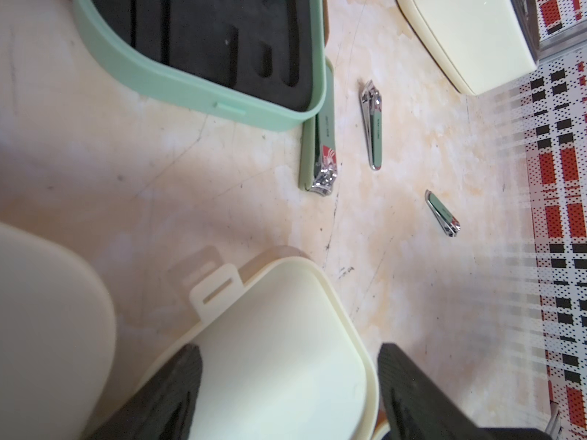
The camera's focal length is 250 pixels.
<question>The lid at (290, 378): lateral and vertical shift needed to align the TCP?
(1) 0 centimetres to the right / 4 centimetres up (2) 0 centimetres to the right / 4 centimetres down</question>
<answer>2</answer>
